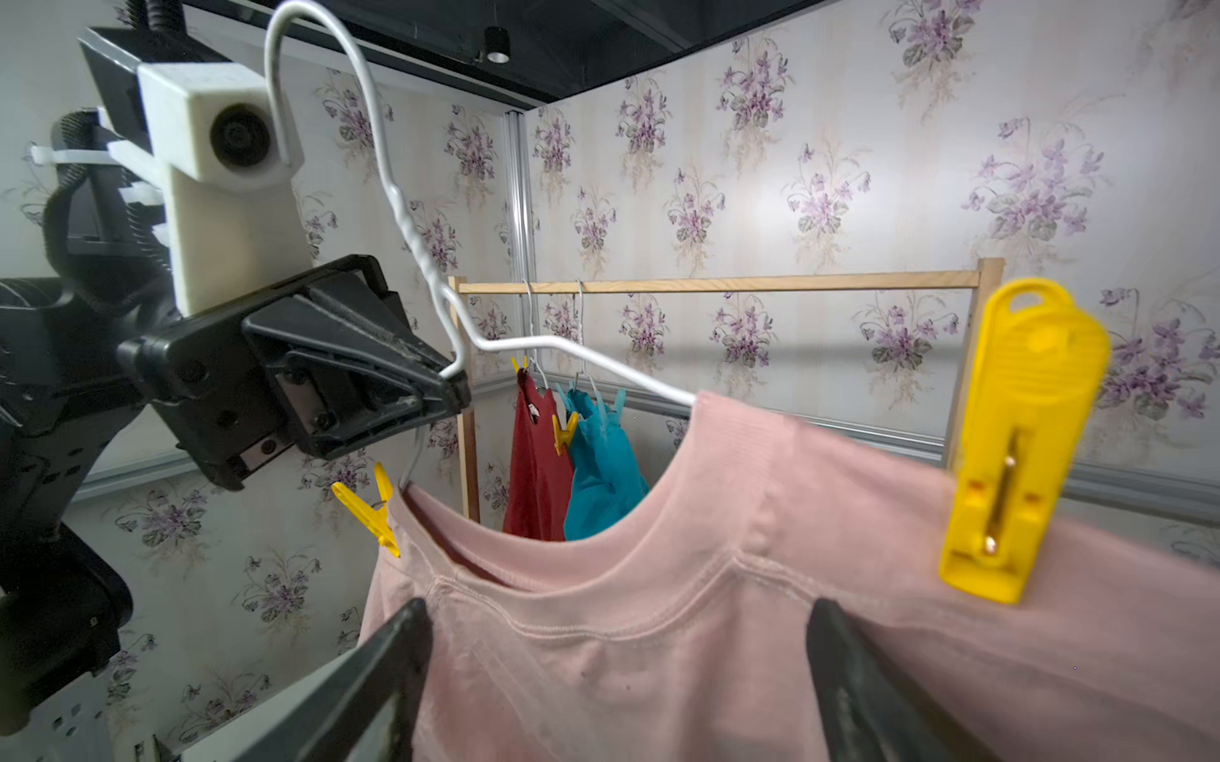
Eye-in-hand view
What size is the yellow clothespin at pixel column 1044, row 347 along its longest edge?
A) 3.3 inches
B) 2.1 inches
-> B
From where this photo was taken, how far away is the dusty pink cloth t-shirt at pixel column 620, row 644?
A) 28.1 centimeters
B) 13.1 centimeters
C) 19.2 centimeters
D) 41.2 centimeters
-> B
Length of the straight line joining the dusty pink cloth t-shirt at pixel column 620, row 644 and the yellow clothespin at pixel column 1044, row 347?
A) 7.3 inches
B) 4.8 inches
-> B
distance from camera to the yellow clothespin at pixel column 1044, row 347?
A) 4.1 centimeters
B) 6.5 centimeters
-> B
